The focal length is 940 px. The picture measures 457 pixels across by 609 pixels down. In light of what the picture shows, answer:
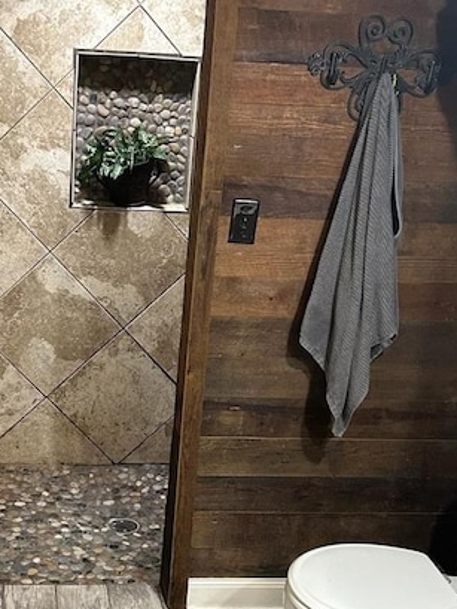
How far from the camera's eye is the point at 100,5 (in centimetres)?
331

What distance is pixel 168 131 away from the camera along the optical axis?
3.51 meters

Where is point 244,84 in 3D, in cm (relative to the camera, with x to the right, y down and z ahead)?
(4, -57, 249)

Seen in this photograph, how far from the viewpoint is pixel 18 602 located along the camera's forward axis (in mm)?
2801

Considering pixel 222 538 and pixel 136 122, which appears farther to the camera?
pixel 136 122

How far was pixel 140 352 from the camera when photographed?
12.2 ft

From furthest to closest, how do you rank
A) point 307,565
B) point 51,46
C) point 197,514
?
point 51,46 → point 197,514 → point 307,565

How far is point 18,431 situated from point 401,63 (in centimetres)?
208

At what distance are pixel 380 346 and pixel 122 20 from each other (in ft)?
5.01

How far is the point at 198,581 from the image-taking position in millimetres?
2852

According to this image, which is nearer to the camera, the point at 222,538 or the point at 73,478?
the point at 222,538

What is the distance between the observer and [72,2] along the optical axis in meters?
3.29

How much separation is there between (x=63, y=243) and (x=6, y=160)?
373mm

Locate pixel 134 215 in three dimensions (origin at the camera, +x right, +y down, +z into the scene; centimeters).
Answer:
(-36, -34, 355)

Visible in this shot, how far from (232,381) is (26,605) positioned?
946mm

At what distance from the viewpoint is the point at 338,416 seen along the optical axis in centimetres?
266

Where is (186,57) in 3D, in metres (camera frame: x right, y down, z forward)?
(-0.15, -0.88, 3.42)

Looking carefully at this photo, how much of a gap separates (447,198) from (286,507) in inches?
39.9

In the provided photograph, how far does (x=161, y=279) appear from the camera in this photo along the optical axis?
3.66 metres

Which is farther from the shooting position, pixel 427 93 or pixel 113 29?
pixel 113 29

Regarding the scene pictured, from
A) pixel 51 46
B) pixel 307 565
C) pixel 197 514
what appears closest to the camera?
pixel 307 565

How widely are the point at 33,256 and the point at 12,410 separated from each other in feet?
2.10

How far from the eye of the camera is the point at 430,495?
115 inches
